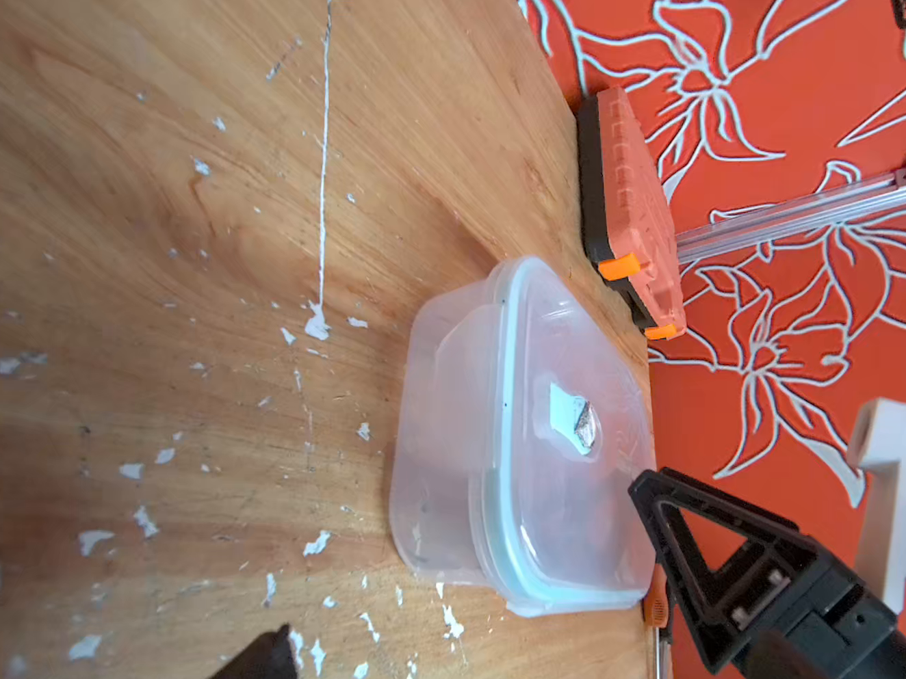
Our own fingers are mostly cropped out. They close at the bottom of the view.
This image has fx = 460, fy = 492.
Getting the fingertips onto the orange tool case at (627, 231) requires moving 11 cm to the right, 2 cm up and 41 cm forward.
